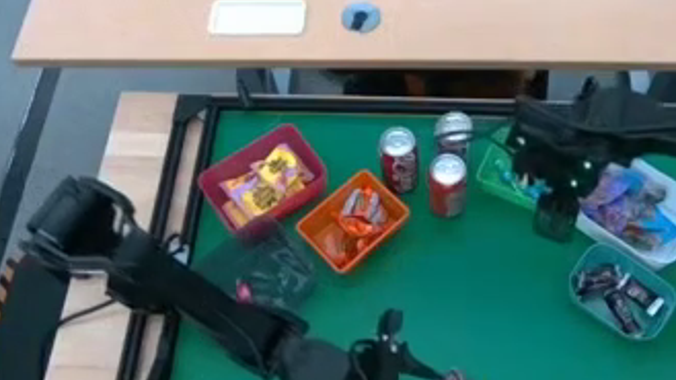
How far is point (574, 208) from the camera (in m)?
0.886
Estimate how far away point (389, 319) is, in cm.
84.4
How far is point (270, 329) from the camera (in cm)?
78.3
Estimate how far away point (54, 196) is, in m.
0.681
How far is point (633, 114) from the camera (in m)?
0.717
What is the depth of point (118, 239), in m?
0.785
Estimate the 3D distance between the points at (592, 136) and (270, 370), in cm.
45.5
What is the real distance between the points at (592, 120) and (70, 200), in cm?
56.2
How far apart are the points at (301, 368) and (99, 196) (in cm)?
28.6
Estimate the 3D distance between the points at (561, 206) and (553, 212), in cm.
1.8
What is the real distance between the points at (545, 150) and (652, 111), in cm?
13.8
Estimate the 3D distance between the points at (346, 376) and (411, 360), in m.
0.092
